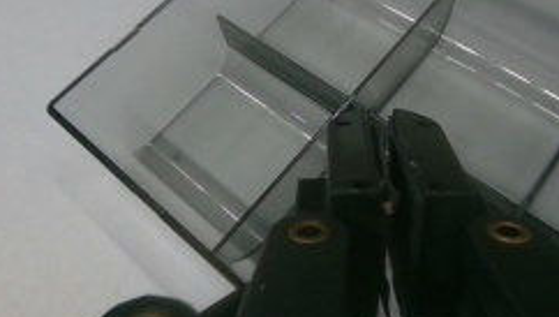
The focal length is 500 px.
**What's nearer the camera in this picture, point x=523, y=121 or the shorter cross divider near x=273, y=63? Answer in a sentence.**
Comparing point x=523, y=121 and the shorter cross divider near x=273, y=63, the smaller distance from the camera belongs to point x=523, y=121.

**What's nearer the camera in this picture, the thin inner divider near x=407, y=47 or point x=329, y=214? Answer in a sentence.**
Comparing the thin inner divider near x=407, y=47 and point x=329, y=214, the smaller distance from the camera belongs to point x=329, y=214.

**What's nearer the camera in this picture, point x=229, y=200 or point x=416, y=119? Answer in a sentence.**
Comparing point x=229, y=200 and point x=416, y=119, the smaller distance from the camera belongs to point x=416, y=119.

**Between the shorter cross divider near x=273, y=63 and the thin inner divider near x=407, y=47, how far is it? Answer in a sentence.**
The direct distance between the thin inner divider near x=407, y=47 and the shorter cross divider near x=273, y=63 works out to 0.05 m.

**Along the viewing direction, how far away is point x=158, y=89? Tell me briefly.**
Measured from the camera, point x=158, y=89 is 0.18 m away.

**Is point x=42, y=230 less than 0.08 m away from where the picture was taken?**
nope

**I'd like the distance from the camera to point x=440, y=91. Tell me briefly.**
Measured from the camera, point x=440, y=91 is 0.17 m away.

**Report the point-to-point distance between point x=229, y=200 and point x=42, y=230. Tell me briefly.**
Point x=229, y=200 and point x=42, y=230 are 0.07 m apart.

